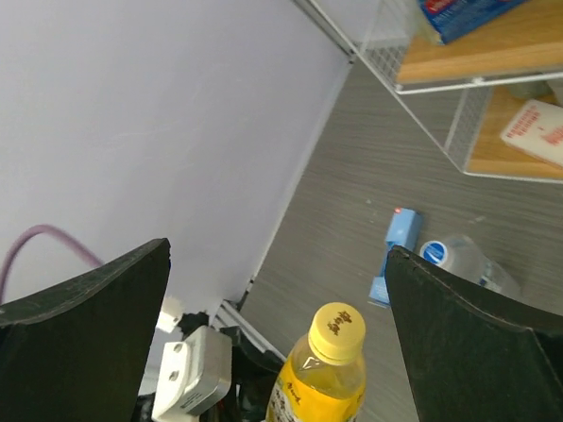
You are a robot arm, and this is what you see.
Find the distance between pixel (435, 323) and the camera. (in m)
0.100 metres

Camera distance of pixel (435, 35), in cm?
39.7 centimetres

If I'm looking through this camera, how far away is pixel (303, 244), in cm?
81.2 centimetres

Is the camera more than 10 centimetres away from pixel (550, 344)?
No

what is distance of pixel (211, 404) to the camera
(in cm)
22.8 centimetres

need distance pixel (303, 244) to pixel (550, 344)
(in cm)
75.7 centimetres

